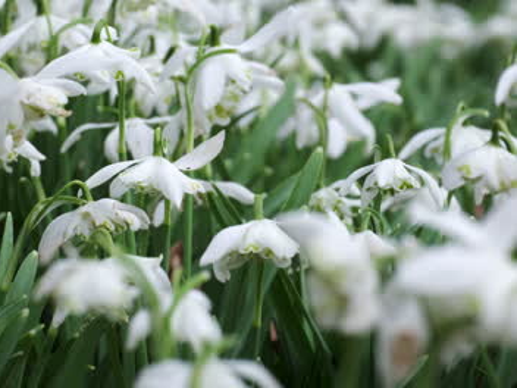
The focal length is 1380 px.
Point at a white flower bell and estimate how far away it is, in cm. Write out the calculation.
Pixel: (160, 172)
Edges: (90, 187), (221, 150)
Size in pixels = √((221 − 90)² + (187 − 150)²) = 136 px
Actual size ≈ 4.1 cm
Distance = focal length × actual size ÷ size in pixels = 1380 × 4.1 ÷ 136 = 41.6 cm
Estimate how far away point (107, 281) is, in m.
0.305
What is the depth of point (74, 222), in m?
0.407
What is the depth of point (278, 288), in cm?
42.5
